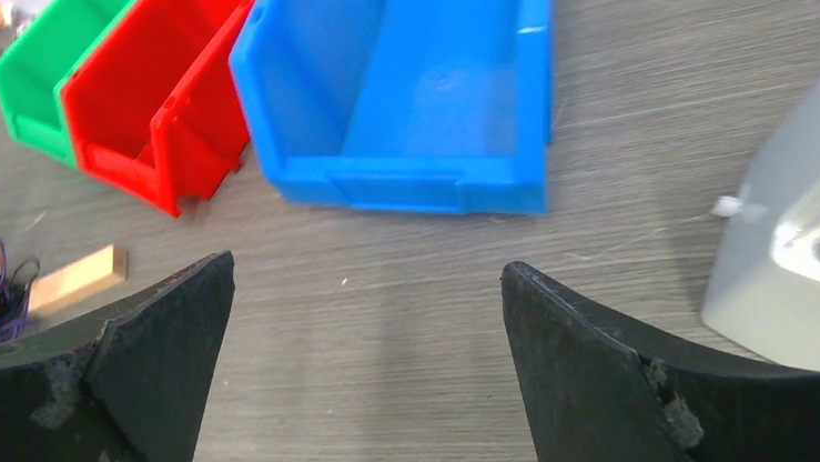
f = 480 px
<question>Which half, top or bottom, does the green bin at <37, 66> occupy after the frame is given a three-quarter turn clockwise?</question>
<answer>Bottom.</answer>
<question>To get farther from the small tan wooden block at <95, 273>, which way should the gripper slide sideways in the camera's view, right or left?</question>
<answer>Right.</answer>
